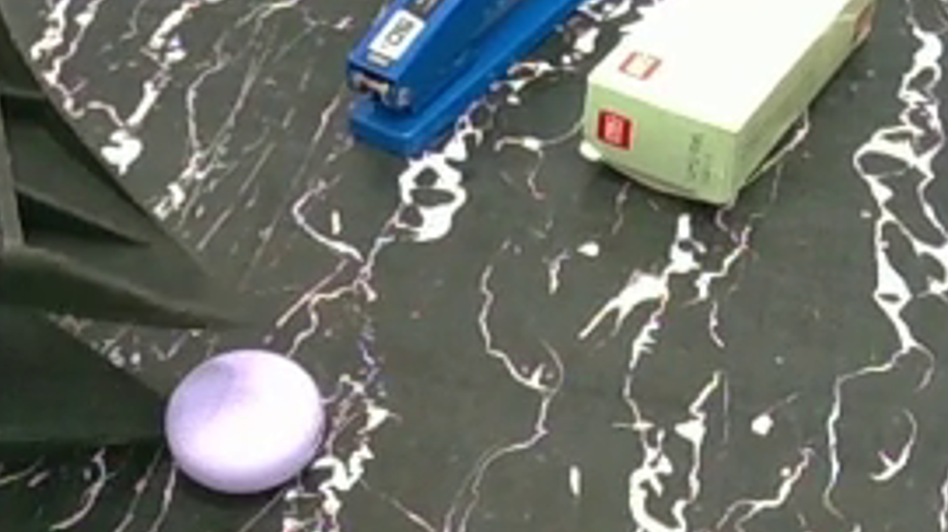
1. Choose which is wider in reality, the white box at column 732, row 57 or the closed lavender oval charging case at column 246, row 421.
the white box
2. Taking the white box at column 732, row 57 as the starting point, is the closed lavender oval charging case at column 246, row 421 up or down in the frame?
down
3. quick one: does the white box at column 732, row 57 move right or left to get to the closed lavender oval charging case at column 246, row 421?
left
